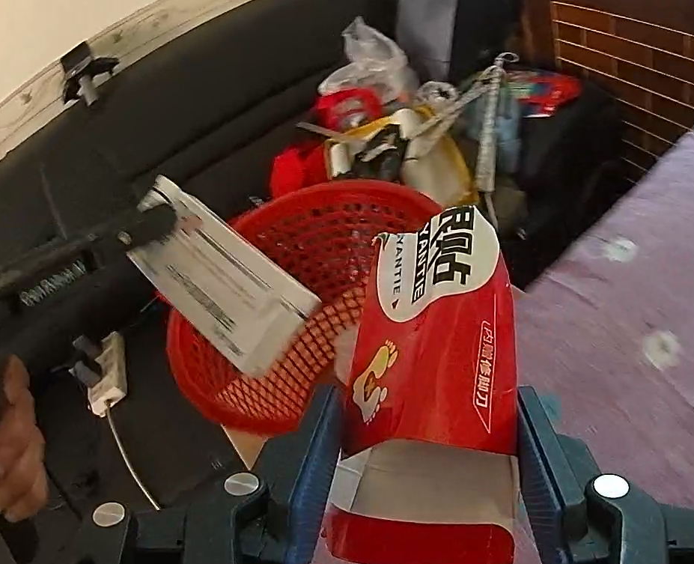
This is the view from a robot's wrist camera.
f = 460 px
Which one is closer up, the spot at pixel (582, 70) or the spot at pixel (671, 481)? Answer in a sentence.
Looking at the spot at pixel (582, 70) and the spot at pixel (671, 481), what sits nearer the lens is the spot at pixel (671, 481).

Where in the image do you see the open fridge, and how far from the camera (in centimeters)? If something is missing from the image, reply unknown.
unknown

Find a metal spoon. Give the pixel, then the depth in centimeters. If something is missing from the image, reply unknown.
unknown

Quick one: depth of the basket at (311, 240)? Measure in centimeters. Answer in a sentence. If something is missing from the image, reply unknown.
In this image, the depth of the basket at (311, 240) is roughly 38.3 cm.

